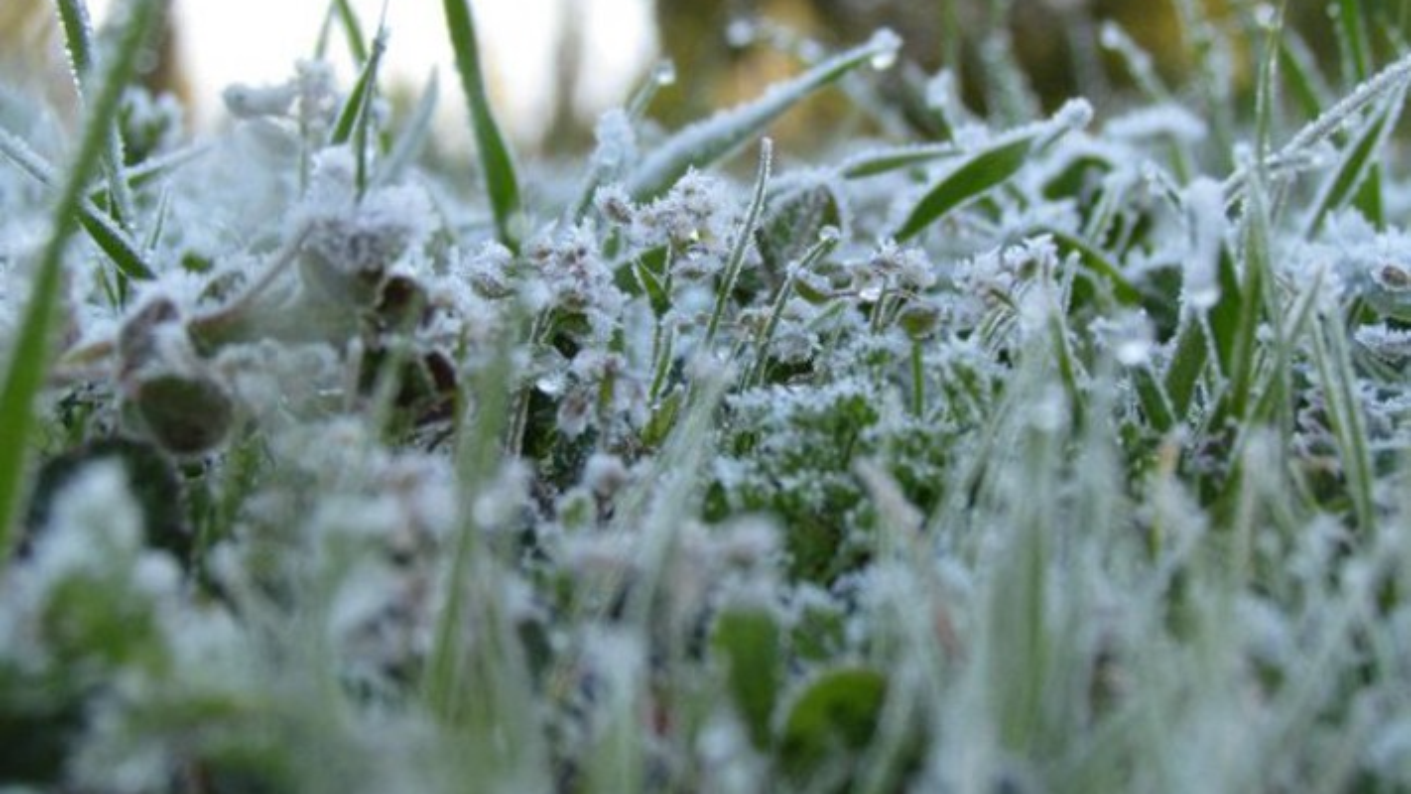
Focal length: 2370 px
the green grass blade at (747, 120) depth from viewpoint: 12.0 inches
